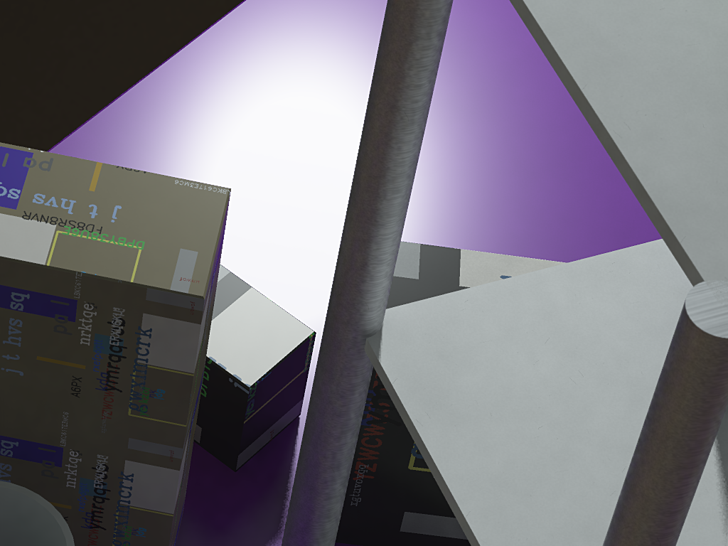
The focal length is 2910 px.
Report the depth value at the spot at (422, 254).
1.188 m

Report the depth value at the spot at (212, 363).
1.265 m

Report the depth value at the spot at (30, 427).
1.157 m

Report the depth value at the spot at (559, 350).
1.082 m

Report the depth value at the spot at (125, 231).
1.101 m

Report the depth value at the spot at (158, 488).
1.175 m

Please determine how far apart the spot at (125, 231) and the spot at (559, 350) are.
0.170 m

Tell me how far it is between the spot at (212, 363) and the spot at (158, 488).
0.103 m

